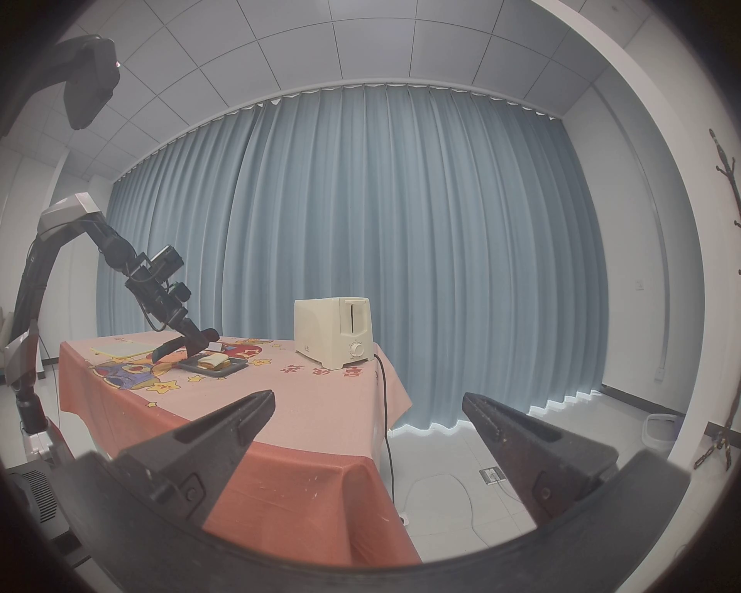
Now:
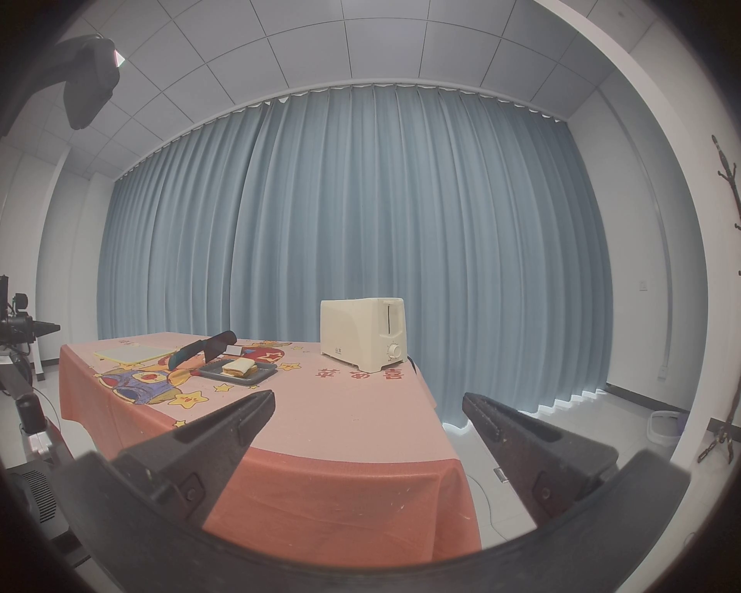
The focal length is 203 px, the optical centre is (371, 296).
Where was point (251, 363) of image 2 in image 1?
[225, 357]
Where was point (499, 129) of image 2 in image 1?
[491, 127]
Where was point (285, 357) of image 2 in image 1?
[261, 353]
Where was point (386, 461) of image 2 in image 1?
[303, 449]
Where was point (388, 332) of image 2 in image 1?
[351, 331]
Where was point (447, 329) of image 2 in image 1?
[434, 328]
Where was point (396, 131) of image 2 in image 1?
[385, 131]
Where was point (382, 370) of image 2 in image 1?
[344, 367]
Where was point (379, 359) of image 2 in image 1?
[341, 357]
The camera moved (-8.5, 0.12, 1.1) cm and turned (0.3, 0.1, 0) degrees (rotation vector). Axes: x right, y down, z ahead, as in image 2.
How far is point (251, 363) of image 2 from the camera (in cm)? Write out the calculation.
In image 1: (225, 357)
Lens distortion: too large to triangulate
Depth by eye ~ 39.2 cm
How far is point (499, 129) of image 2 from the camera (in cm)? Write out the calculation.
In image 1: (491, 127)
Lens distortion: too large to triangulate
Depth by eye ~ 121.8 cm
